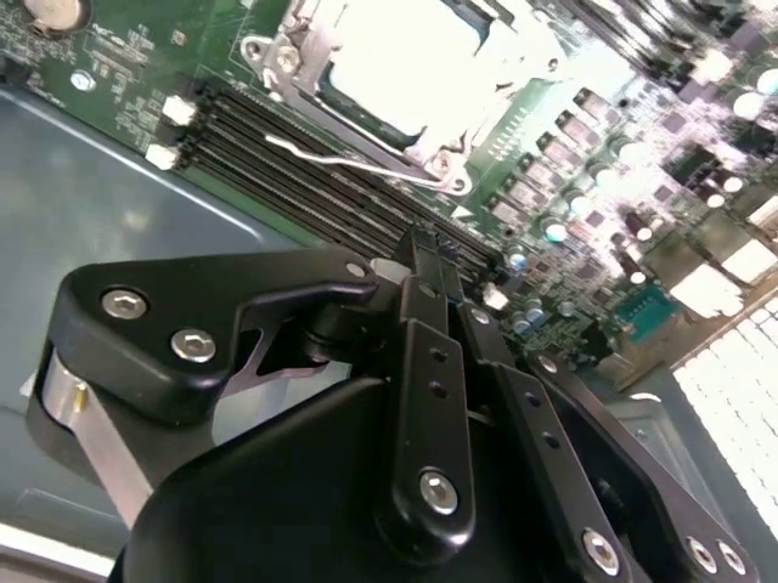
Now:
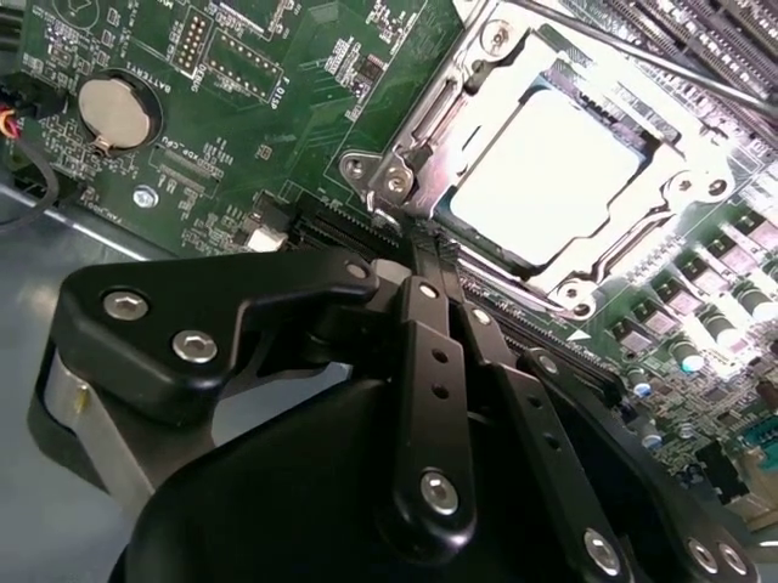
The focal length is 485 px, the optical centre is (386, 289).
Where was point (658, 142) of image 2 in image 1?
[492, 19]
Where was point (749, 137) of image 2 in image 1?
[571, 19]
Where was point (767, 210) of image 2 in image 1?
[594, 85]
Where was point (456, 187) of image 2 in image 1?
[333, 62]
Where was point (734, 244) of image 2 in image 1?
[571, 115]
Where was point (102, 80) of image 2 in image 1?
out of view
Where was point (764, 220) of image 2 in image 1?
[591, 93]
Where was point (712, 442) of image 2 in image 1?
[593, 322]
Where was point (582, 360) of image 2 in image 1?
[468, 237]
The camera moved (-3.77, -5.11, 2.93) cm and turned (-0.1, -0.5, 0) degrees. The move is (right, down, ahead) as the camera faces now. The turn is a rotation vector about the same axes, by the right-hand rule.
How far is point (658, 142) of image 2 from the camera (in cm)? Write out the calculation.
Match in image 1: (492, 19)
Lens distortion: small
Corrected for the turn = (492, 19) rotated by (0.1, 0.5, 0) degrees = (497, 17)
Parallax in x = 497 - 658 = -161 px
Pixels from centre = 497 - 386 = 111 px
Depth = (focal length · move right - pixels from centre · move ahead) / parallax = (485 · (-3.77) - 111 · 2.93) / (-161) = (-1828.45 - 325.23) / (-161) = -2153.68 / (-161) = 13.4 cm
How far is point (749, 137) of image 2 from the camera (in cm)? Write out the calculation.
Match in image 1: (571, 19)
Lens distortion: small
Corrected for the turn = (571, 19) rotated by (0.1, 0.5, 0) degrees = (576, 17)
Parallax in x = 576 - 749 = -173 px
Pixels from centre = 576 - 386 = 190 px
Depth = (focal length · move right - pixels from centre · move ahead) / parallax = (485 · (-3.77) - 190 · 2.93) / (-173) = (-1828.45 - 556.7) / (-173) = -2385.15 / (-173) = 13.8 cm
